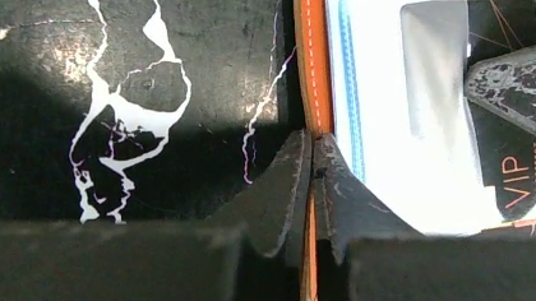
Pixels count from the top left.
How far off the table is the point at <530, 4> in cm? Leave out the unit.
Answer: 2.5
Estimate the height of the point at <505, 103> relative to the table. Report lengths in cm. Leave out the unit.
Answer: 2.9
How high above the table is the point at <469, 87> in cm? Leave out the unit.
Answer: 1.8
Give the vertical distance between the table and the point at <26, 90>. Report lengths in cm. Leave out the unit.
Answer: 0.0
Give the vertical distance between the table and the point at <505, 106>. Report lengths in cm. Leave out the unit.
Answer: 2.9
